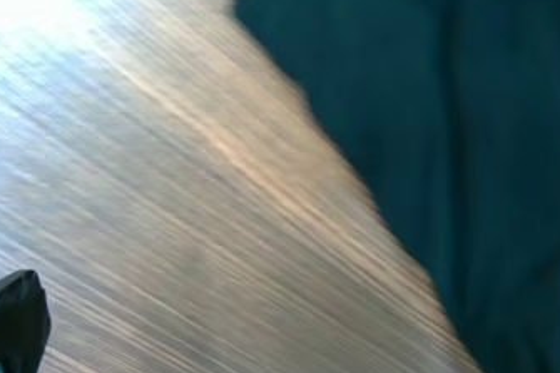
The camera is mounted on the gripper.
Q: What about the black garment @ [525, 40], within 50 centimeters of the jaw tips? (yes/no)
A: yes
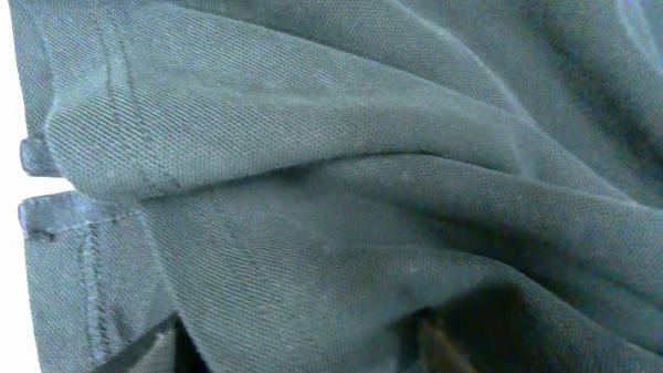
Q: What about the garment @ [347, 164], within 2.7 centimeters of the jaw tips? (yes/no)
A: no
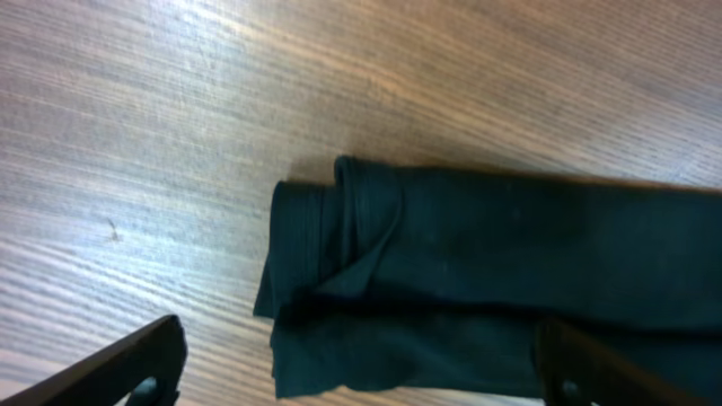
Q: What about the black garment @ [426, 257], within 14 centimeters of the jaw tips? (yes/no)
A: yes
